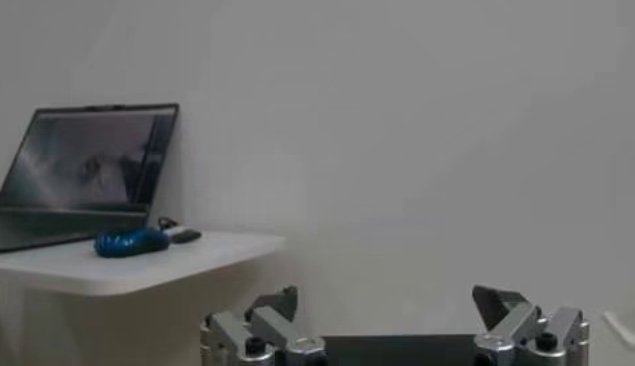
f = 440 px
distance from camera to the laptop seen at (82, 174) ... 29.7 inches
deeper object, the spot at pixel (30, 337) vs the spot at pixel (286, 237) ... the spot at pixel (30, 337)
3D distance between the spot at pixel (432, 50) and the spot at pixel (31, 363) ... 34.3 inches
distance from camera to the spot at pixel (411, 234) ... 24.7 inches
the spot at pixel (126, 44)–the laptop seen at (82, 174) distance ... 9.2 inches
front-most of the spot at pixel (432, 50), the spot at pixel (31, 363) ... the spot at pixel (432, 50)
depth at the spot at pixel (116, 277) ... 15.6 inches
